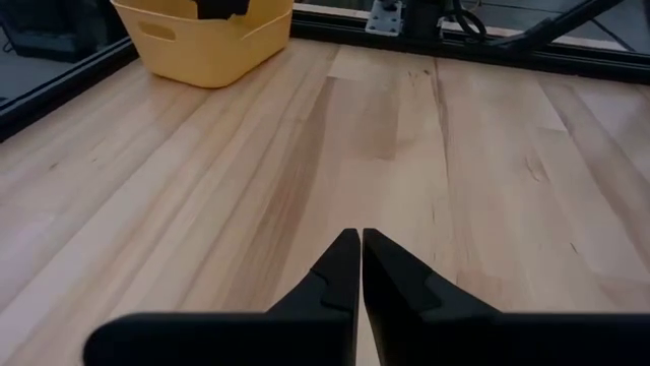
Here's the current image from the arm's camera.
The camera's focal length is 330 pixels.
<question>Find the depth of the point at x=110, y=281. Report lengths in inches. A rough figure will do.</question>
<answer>8</answer>
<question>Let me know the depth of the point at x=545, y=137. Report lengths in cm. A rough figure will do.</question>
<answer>34</answer>
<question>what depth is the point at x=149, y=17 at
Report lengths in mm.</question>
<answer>322</answer>
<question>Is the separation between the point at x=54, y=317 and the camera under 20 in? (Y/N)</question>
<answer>Y</answer>
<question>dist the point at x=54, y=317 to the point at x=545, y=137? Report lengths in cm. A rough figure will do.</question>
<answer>43</answer>
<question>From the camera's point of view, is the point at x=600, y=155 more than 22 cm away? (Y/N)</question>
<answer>Y</answer>
